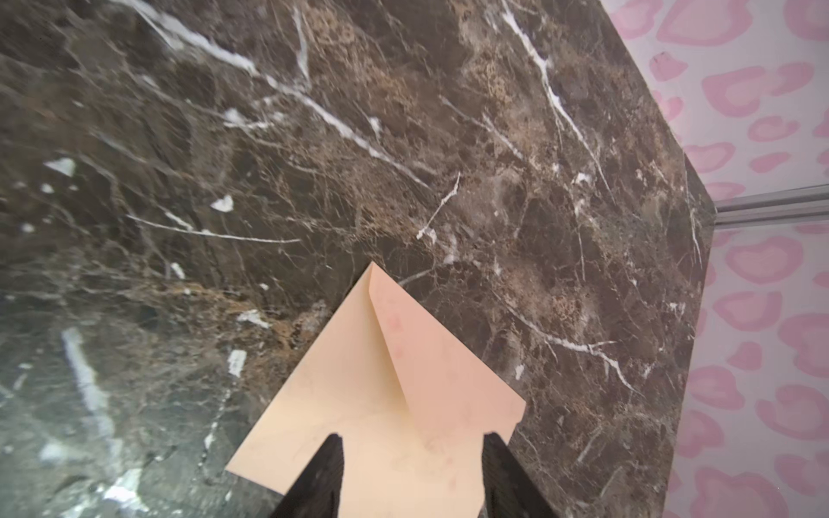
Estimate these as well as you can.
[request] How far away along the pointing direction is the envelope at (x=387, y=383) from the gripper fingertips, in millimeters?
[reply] 60
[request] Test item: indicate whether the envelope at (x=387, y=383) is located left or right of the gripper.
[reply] left
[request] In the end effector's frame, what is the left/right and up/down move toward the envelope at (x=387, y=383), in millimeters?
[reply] left 13 and down 49
